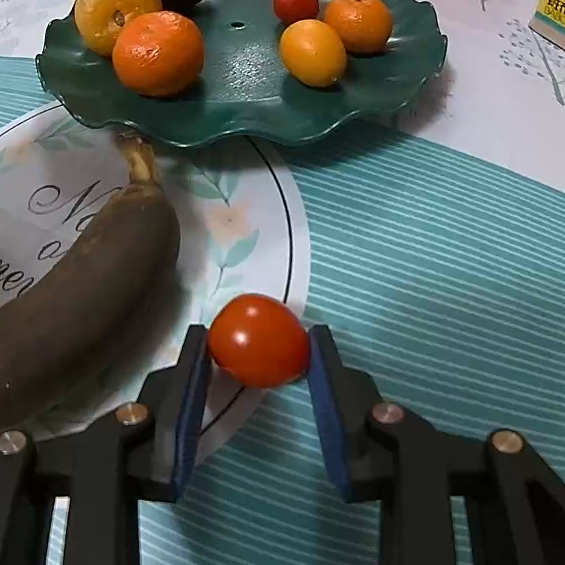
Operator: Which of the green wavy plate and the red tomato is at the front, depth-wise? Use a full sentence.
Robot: Comparing how far the green wavy plate and the red tomato are from the camera, the nearer is the red tomato.
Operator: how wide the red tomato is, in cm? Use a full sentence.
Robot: The physical width of the red tomato comes out to 3.1 cm.
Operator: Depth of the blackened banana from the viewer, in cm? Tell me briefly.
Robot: The blackened banana sits 10.0 cm from the camera.
